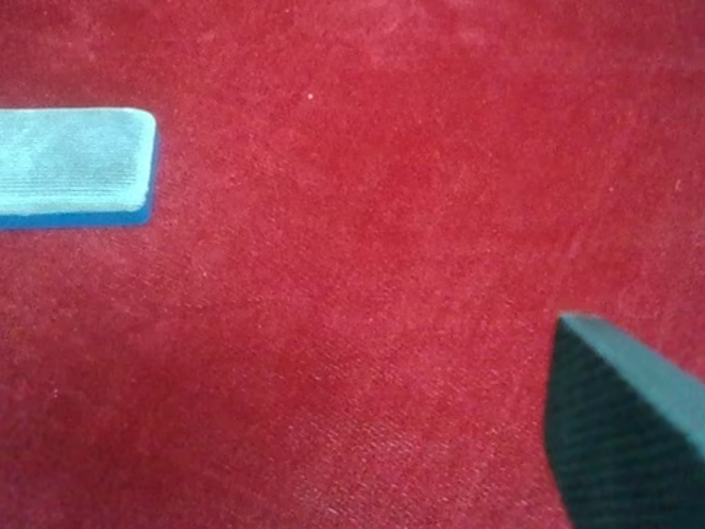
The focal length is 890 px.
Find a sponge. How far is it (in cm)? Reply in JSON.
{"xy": [31, 167], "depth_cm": 39.0}
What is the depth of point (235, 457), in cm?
34.4
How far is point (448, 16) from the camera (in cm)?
45.1
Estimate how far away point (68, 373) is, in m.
0.364
